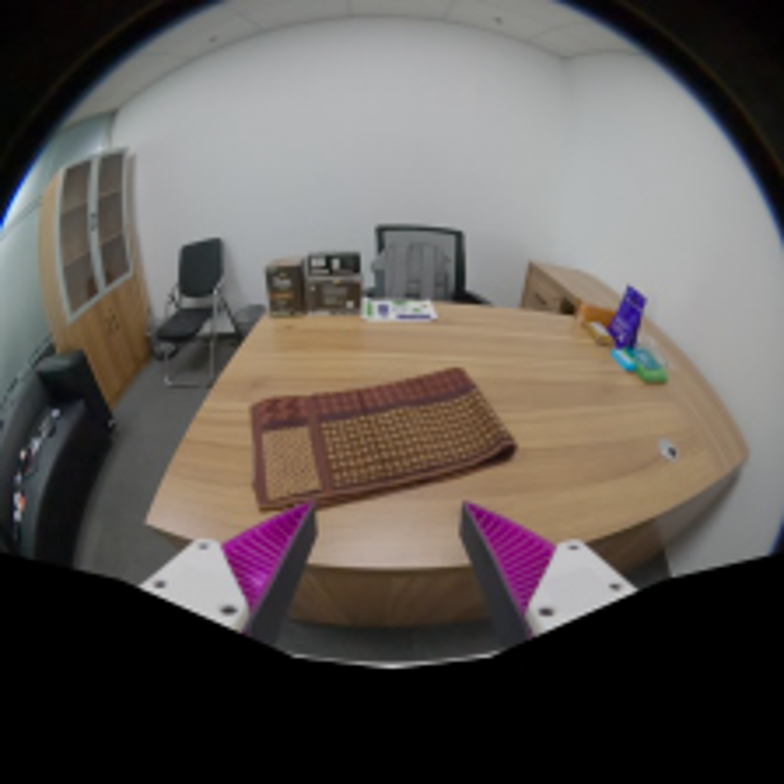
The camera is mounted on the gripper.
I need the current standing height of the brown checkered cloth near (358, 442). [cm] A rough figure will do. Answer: I'd say 3 cm.
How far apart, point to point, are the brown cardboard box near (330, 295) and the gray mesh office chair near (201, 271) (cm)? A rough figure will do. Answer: ~152 cm
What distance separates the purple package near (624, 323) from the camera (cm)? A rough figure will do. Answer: The camera is 72 cm from the purple package near (624, 323).
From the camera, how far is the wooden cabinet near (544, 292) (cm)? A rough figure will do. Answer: 136 cm or so.
